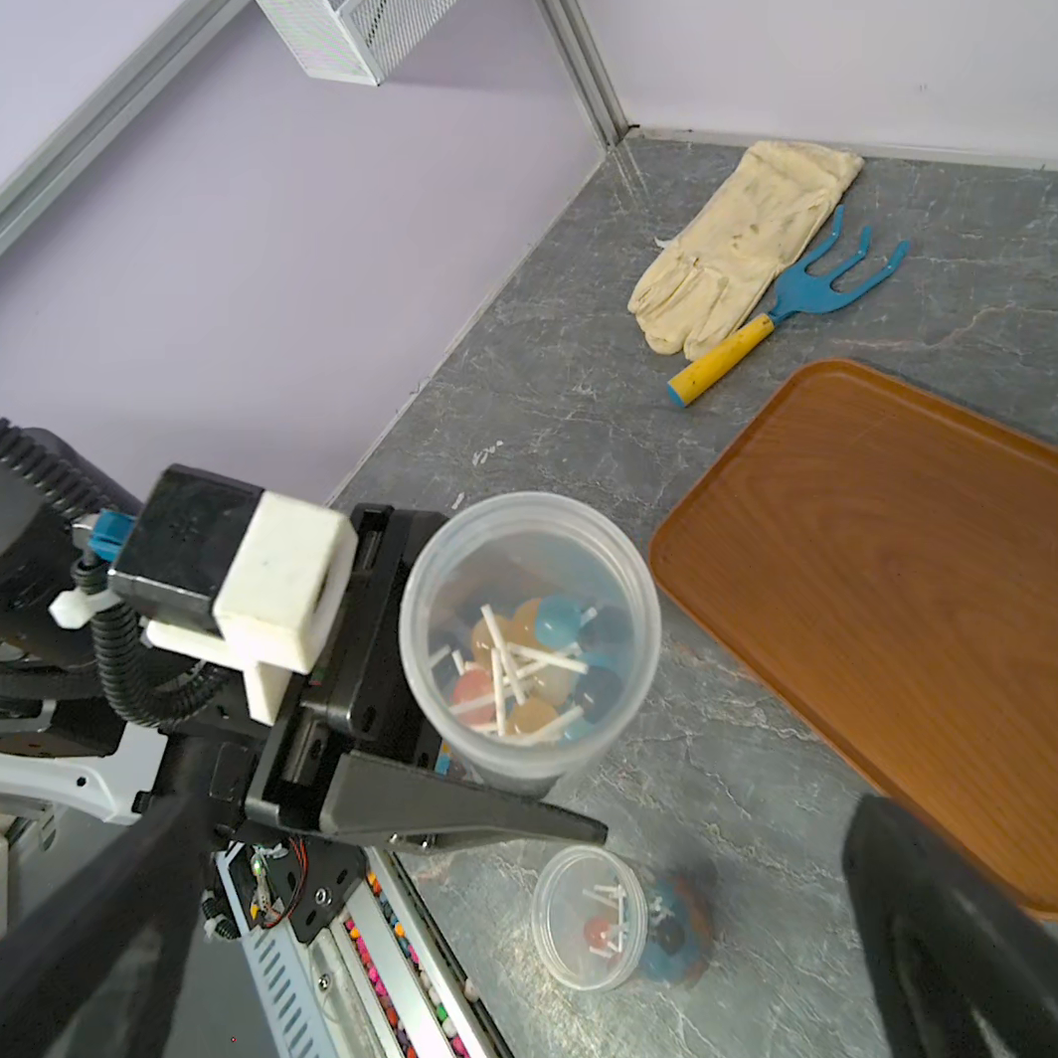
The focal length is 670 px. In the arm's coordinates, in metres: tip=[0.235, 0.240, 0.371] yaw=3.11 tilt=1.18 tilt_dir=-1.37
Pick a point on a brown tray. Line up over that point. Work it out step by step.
Brown tray: pixel (1028, 637)
Going straight down, the gripper lands at: (865, 973)
Gap right in the picture ≈ 0.127 m
Gap up in the picture ≈ 0.142 m
Picture right, in the arm's axes = (cos(yaw), sin(yaw)) = (cos(3.11), sin(3.11)) = (-1.000, 0.032)
Picture up, in the arm's axes = (-sin(yaw), cos(yaw)) = (-0.032, -1.000)
Move = gap right * picture right + gap up * picture up = 0.127 * (-1.000, 0.032) + 0.142 * (-0.032, -1.000) = (-0.132, -0.138) m
Target = tip + move = (0.235, 0.240) + (-0.132, -0.138) = (0.103, 0.102) m
Distance to move = sqrt((-0.132)^2 + (-0.138)^2) = 0.191 m
Already lined up (within 0.02 m)? 0.191 >= 0.02, so no
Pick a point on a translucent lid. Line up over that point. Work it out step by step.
Translucent lid: pixel (591, 907)
Going straight down, the gripper lands at: (865, 973)
Gap right in the picture ≈ -0.101 m
Gap up in the picture ≈ 0.021 m
Picture right, in the arm's axes = (cos(yaw), sin(yaw)) = (cos(3.11), sin(3.11)) = (-1.000, 0.032)
Picture up, in the arm's axes = (-sin(yaw), cos(yaw)) = (-0.032, -1.000)
Move = gap right * picture right + gap up * picture up = -0.101 * (-1.000, 0.032) + 0.021 * (-0.032, -1.000) = (0.100, -0.024) m
Target = tip + move = (0.235, 0.240) + (0.100, -0.024) = (0.335, 0.216) m
Distance to move = sqrt(0.100^2 + (-0.024)^2) = 0.103 m
Already lined up (within 0.02 m)? 0.103 >= 0.02, so no
